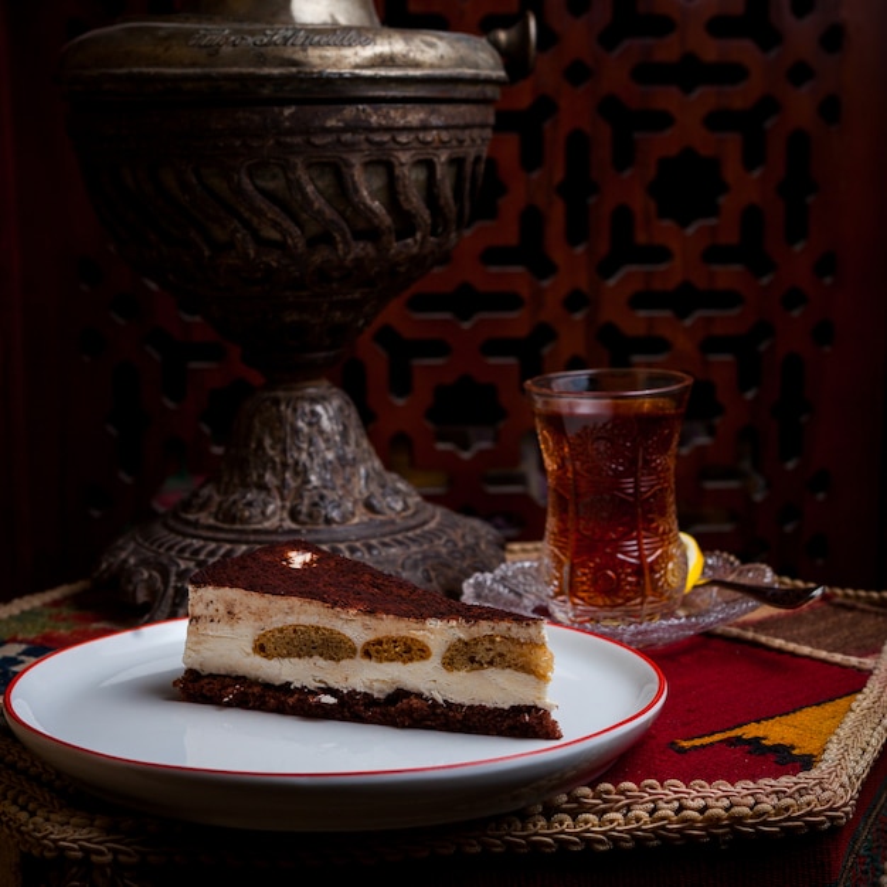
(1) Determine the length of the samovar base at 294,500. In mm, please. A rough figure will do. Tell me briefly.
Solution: It comes to about 158 millimetres.
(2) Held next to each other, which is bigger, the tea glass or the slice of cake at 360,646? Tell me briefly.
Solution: The slice of cake is larger.
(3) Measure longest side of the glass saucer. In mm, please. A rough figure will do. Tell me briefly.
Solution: I'd put the glass saucer at 112 millimetres.
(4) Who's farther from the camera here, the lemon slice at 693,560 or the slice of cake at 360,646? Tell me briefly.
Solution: The lemon slice is deeper.
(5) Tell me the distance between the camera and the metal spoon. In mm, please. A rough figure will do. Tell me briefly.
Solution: It's 788 millimetres away.
